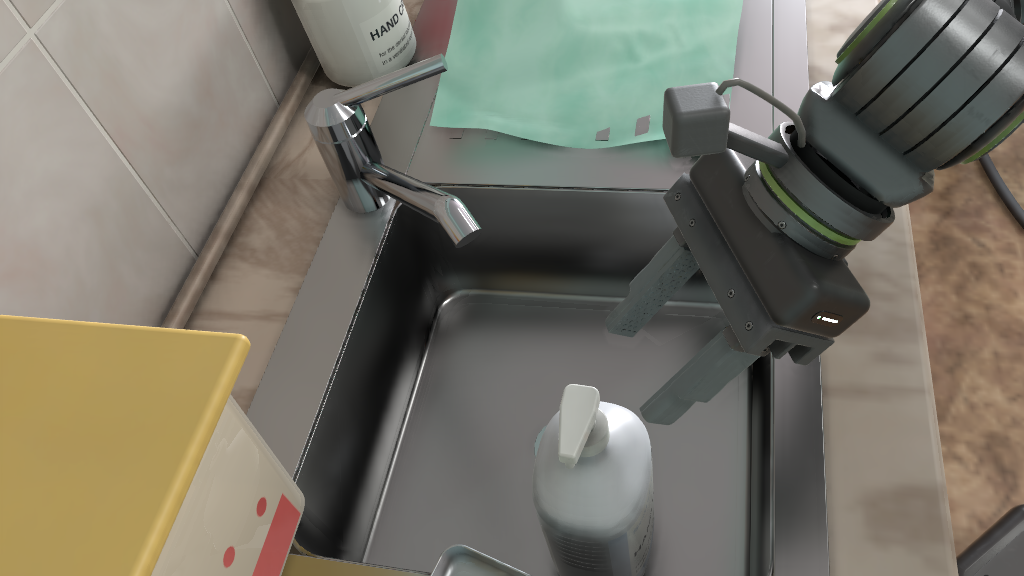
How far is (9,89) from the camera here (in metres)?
0.507

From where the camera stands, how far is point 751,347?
0.372 m

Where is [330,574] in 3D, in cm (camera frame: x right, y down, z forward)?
(-11.8, 18.7, 51.6)

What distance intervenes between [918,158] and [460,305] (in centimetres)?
55.1

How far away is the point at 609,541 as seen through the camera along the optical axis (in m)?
0.528

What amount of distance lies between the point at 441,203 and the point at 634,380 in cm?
32.4

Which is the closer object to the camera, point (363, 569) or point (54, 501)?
point (54, 501)

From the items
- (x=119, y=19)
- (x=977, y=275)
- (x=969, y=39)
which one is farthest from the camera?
(x=977, y=275)

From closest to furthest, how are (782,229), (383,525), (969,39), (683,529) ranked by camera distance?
(969,39) < (782,229) < (683,529) < (383,525)

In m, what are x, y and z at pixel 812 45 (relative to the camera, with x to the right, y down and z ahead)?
(0.289, -0.233, 0.762)

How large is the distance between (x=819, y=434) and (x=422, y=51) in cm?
56.5

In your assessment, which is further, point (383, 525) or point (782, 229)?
point (383, 525)

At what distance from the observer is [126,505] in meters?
0.367

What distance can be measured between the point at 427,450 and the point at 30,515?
0.398 metres

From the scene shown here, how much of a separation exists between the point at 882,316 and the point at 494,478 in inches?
13.78

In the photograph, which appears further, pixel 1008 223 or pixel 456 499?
pixel 1008 223

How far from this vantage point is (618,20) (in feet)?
2.454

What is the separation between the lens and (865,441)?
20.36 inches

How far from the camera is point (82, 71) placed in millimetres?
565

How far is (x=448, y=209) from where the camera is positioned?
504 millimetres

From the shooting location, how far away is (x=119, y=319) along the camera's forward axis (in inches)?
24.21

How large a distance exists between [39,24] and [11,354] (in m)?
0.235

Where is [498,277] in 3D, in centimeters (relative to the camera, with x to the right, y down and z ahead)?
(-1.4, -1.1, 82.0)
